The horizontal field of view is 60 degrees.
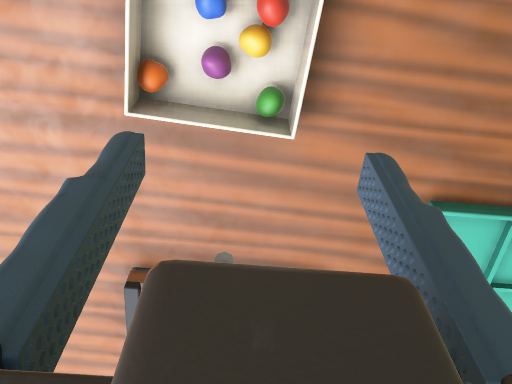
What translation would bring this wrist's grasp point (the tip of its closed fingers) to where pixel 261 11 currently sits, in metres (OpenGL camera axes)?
(0.005, 0.117, -0.148)

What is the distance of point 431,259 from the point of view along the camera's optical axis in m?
0.110

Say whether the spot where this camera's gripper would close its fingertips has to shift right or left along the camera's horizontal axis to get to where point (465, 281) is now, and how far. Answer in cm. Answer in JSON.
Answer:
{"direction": "right", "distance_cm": 4.9}

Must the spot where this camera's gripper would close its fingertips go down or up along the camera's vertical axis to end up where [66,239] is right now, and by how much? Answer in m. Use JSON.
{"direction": "down", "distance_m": 0.022}

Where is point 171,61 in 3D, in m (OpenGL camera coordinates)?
(-0.066, 0.102, -0.351)

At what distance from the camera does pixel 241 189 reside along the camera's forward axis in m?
0.411

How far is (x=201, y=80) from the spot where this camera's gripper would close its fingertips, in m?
0.210

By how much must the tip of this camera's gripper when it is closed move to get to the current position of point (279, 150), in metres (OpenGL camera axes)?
(0.021, 0.025, -0.224)

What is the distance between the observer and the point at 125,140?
15.3 cm

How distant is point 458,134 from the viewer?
38.5 centimetres

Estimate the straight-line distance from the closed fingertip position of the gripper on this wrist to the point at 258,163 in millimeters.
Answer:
230

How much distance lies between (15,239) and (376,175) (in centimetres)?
40.2

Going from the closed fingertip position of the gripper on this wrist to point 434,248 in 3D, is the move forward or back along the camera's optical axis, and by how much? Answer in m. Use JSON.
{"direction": "back", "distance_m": 0.055}

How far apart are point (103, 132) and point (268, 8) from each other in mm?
175

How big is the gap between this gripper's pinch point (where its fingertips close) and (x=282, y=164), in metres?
0.232

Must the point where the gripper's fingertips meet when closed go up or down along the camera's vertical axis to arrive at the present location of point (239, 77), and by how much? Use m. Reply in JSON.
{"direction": "up", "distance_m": 0.081}

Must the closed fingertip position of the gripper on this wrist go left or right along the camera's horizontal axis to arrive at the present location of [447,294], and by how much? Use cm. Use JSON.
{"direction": "right", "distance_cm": 4.3}

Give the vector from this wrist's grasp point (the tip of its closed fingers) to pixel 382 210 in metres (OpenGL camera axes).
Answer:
(0.041, -0.017, 0.026)

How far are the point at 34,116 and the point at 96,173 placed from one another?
0.288 m

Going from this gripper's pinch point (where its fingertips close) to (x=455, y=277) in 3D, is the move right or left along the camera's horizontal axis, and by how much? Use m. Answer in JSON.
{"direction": "right", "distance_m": 0.047}
